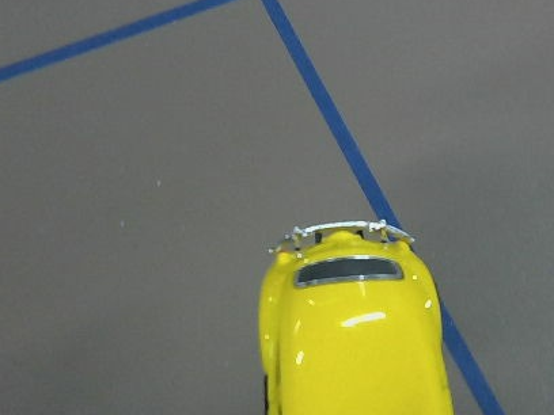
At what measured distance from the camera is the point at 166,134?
38.4 cm

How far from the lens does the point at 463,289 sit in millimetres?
351

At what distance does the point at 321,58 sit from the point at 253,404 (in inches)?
8.35

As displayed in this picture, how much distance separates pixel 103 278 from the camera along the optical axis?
1.175ft

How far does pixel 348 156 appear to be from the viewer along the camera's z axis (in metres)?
0.377

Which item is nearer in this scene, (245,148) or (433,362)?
(433,362)

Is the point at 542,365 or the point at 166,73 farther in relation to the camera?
the point at 166,73

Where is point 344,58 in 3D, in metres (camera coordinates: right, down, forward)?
(0.043, -0.096, 0.397)

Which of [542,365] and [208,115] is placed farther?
[208,115]

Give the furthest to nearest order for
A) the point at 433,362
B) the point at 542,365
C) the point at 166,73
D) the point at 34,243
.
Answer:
1. the point at 166,73
2. the point at 34,243
3. the point at 542,365
4. the point at 433,362

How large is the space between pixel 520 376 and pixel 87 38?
329 mm

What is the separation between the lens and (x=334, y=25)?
0.404 m

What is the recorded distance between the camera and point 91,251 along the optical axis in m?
0.363

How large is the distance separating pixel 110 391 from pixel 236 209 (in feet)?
0.387

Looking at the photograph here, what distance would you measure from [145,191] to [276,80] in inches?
4.18

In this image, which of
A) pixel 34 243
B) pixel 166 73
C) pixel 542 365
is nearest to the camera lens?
pixel 542 365

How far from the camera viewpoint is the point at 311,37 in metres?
0.402

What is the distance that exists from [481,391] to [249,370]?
0.124 meters

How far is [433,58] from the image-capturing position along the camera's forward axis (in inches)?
15.57

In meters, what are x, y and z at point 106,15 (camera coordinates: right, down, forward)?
(-0.111, -0.125, 0.409)

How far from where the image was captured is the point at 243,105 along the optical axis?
38.9cm

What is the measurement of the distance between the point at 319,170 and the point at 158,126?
4.03 inches

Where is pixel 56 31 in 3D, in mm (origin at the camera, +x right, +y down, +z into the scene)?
(-141, -113, 405)
